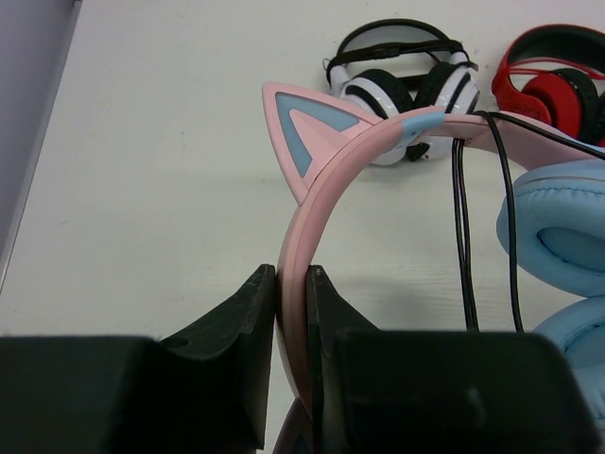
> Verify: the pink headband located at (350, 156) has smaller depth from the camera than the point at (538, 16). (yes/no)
yes
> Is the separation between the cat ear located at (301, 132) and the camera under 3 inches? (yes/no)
no
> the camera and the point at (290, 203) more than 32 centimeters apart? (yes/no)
yes
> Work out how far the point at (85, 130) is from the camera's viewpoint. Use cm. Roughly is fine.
46 centimeters
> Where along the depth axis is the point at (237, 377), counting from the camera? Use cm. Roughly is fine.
7 centimeters
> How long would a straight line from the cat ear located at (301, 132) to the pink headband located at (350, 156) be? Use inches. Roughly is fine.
1 inch
